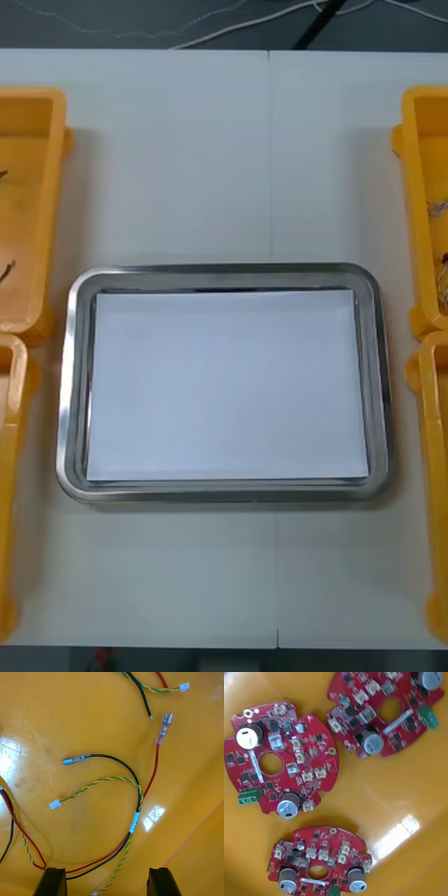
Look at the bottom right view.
Q1. To grasp the circuit boards seen at (281, 758), what opening width is needed?
A) 5.0 cm
B) 2.7 cm
C) 9.0 cm
A1. C

